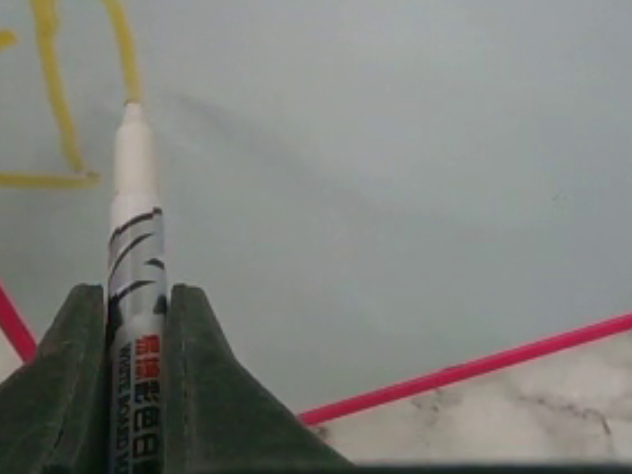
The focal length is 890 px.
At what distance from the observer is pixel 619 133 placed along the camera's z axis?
23.4 centimetres

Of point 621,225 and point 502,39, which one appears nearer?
point 502,39

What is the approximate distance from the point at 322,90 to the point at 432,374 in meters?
0.11

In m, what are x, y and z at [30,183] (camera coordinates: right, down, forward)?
(-0.069, -0.013, 0.205)

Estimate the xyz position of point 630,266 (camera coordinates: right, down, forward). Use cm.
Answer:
(8.8, 0.8, 26.6)

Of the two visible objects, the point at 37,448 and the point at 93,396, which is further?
the point at 93,396

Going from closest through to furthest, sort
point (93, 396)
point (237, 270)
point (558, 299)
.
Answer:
1. point (93, 396)
2. point (237, 270)
3. point (558, 299)

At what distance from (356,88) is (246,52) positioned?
2.8 cm

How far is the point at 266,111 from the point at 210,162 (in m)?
0.02

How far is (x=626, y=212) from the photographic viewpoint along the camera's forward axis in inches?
9.93

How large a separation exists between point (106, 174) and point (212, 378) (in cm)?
11.5

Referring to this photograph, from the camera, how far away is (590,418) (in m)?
0.30

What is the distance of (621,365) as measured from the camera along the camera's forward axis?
0.30 m

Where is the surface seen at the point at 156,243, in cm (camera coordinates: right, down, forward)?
(-2.7, 0.1, 14.7)

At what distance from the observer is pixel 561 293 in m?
0.27

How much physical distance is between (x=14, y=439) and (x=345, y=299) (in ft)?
0.56

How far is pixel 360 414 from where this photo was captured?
0.984 feet

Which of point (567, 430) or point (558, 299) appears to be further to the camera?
point (567, 430)

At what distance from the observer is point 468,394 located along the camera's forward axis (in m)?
0.30

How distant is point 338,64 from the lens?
8.00 inches

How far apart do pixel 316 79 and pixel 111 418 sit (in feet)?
0.36

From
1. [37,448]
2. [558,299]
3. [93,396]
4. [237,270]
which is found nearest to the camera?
[37,448]

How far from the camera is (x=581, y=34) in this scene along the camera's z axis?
0.21m
